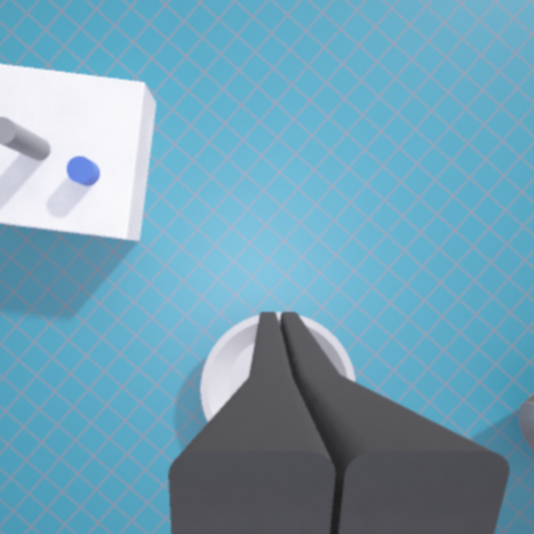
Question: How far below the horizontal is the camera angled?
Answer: 87°

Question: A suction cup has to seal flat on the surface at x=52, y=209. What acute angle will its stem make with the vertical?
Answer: 0°

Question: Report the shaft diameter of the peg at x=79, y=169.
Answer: 1.0 cm

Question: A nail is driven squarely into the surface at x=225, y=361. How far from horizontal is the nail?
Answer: 48°

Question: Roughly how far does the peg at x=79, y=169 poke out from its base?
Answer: 0.8 cm

